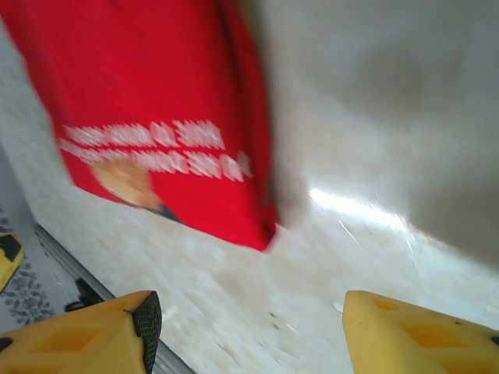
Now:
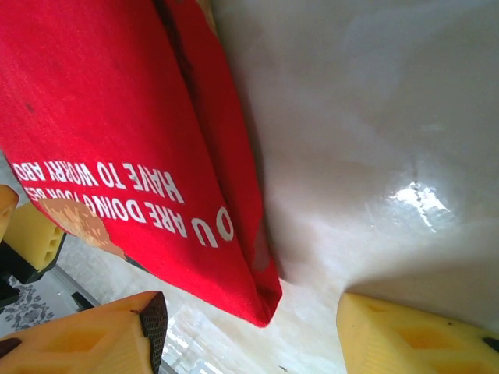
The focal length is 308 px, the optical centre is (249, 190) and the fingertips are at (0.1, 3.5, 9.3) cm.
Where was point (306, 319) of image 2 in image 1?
[293, 258]
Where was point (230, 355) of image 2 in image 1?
[226, 313]
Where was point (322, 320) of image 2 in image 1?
[306, 257]
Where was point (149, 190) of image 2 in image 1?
[193, 141]
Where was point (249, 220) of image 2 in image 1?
[263, 170]
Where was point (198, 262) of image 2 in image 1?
[225, 199]
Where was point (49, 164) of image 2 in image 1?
[111, 129]
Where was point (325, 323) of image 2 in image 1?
[308, 260]
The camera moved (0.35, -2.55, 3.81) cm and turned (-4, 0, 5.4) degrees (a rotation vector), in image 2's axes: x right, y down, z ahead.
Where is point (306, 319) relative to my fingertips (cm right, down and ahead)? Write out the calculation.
Match in image 1: (293, 258)
Lens distortion: small
Corrected for the turn = (293, 258) rotated by (4, 0, -5.4) degrees = (298, 231)
Shift in y = 231 - 319 = -88 px
Pixels from centre = 231 - 190 = 41 px
Depth = (focal length * move down - pixels from centre * move ahead) / shift = (308 * (-2.55) - 41 * 3.81) / (-88) = (-785.4 - 156.21) / (-88) = -941.61 / (-88) = 10.7 cm
Right of the camera = (x - centre x) * depth / focal length = (306 - 249) * 10.7 / 308 = 2.0 cm
Down from the camera = (y - centre y) * depth / focal length = (319 - 190) * 10.7 / 308 = 4.5 cm
From the fingertips = (right, down, depth) - fingertips = (2.0, 4.5, 10.7) - (0.1, 3.5, 9.3) = (1.9, 1.0, 1.4) cm
Between the fingers? maybe
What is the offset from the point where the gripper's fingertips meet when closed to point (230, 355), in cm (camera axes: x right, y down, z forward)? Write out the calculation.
Match in image 1: (226, 313)
Lens distortion: small
Corrected for the turn = (226, 313) rotated by (4, 0, -5.4) degrees = (237, 290)
Shift in y = 290 - 355 = -65 px
Pixels from centre = 290 - 190 = 100 px
Depth = (focal length * move down - pixels from centre * move ahead) / shift = (308 * (-2.55) - 100 * 3.81) / (-65) = (-785.4 - 381) / (-65) = -1166.4 / (-65) = 17.9 cm
Right of the camera ≈ -1.1 cm
Down from the camera ≈ 9.7 cm
From the fingertips = (right, down, depth) - fingertips = (-1.1, 9.7, 17.9) - (0.1, 3.5, 9.3) = (-1.2, 6.2, 8.6) cm
Between the fingers? no
